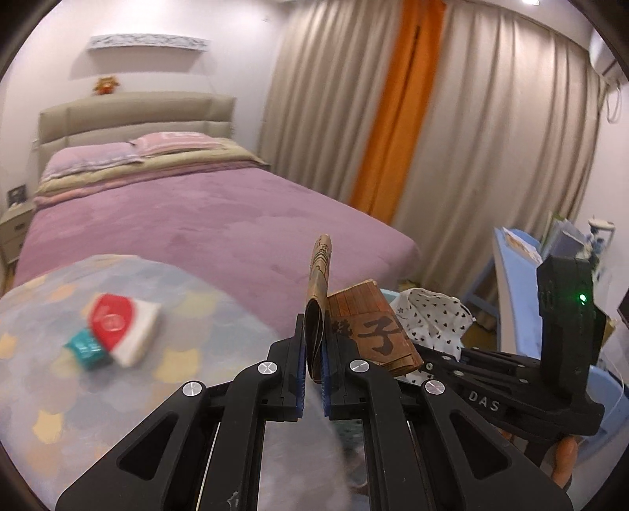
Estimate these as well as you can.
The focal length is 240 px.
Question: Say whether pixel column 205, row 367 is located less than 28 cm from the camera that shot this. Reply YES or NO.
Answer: YES

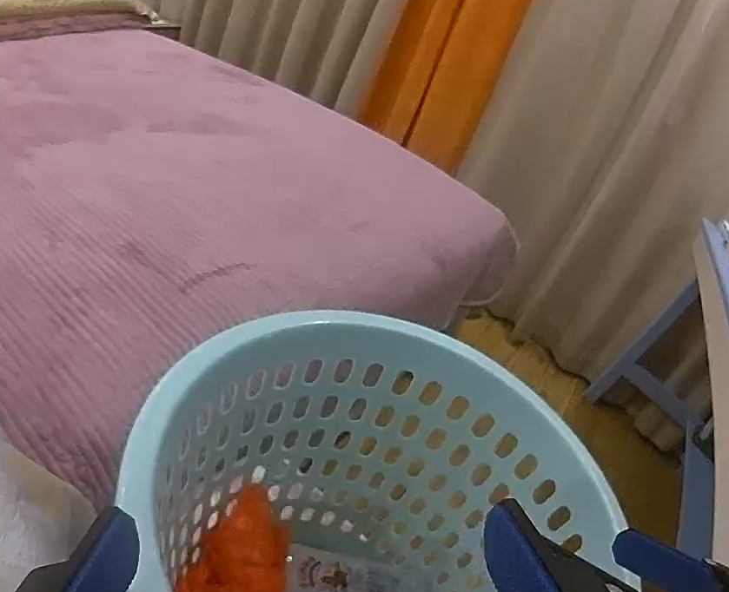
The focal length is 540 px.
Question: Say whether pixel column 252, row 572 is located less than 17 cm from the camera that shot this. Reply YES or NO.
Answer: NO

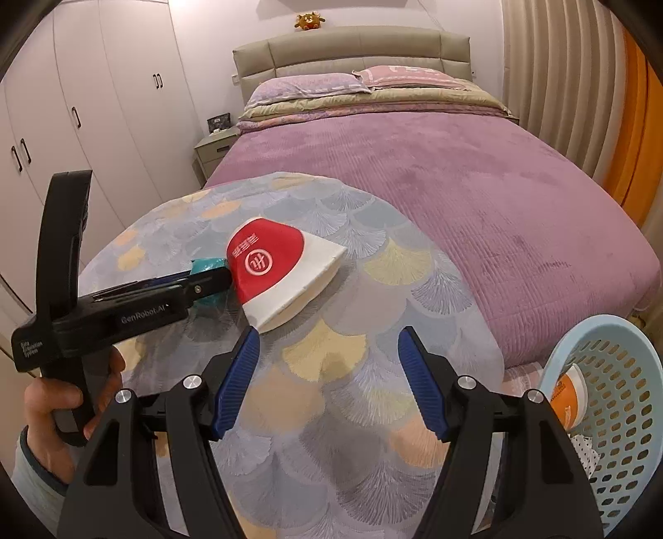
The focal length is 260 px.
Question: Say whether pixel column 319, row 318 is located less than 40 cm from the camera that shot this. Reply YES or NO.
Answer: YES

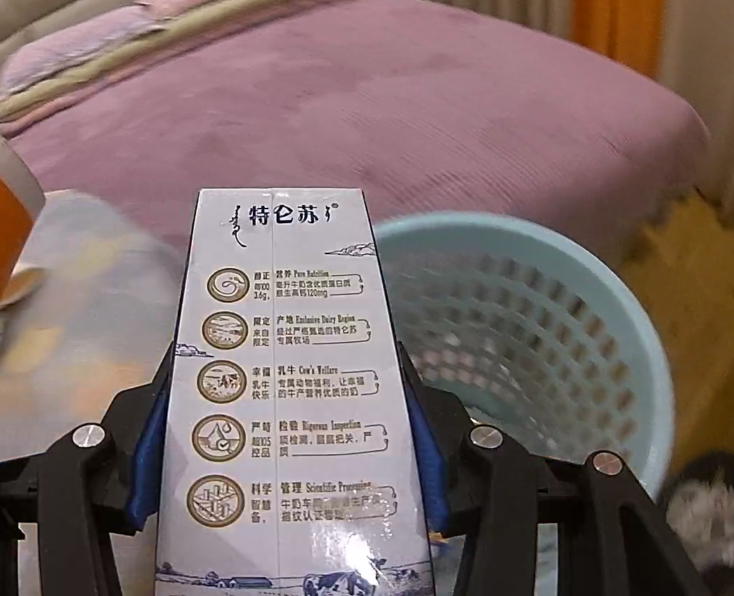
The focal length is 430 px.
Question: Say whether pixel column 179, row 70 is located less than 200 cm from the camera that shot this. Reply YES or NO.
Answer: YES

